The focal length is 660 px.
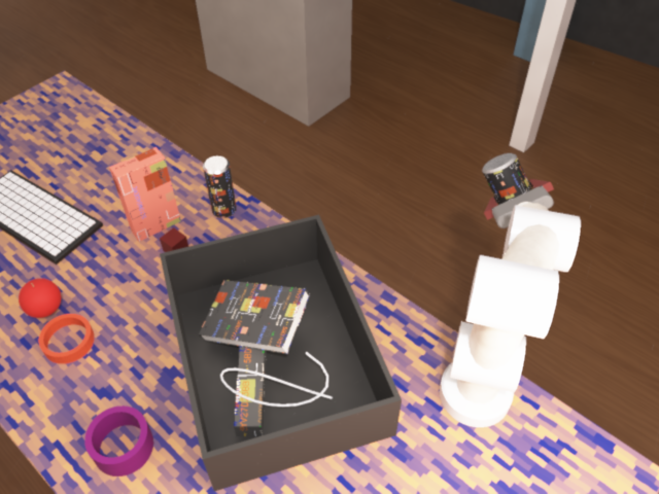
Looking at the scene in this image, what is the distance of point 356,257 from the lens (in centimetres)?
216.3

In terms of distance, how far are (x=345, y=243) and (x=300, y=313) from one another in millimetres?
1089

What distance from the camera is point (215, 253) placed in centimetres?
119.9

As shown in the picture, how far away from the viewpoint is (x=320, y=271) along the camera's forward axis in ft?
4.22

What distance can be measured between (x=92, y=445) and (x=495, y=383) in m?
0.62

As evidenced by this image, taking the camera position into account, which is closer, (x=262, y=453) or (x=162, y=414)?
(x=262, y=453)

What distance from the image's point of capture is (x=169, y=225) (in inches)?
53.87

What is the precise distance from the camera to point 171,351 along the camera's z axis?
3.841 ft

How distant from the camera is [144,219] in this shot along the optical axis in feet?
4.32

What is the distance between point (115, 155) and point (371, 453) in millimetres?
917

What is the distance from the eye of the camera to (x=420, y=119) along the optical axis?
2.63 m

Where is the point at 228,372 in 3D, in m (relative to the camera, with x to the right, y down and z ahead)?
(-0.177, 0.218, 1.140)

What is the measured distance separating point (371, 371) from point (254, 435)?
0.711 feet

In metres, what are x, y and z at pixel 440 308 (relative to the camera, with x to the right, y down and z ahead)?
(0.338, 0.188, 2.029)

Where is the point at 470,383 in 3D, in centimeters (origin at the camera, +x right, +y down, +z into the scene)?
(21.8, 21.2, 103.2)

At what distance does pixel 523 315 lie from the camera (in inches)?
31.71

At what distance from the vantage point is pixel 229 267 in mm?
1238

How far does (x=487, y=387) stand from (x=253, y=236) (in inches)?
18.95

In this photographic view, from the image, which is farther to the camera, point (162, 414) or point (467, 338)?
point (162, 414)

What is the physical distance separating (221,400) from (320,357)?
0.613 feet
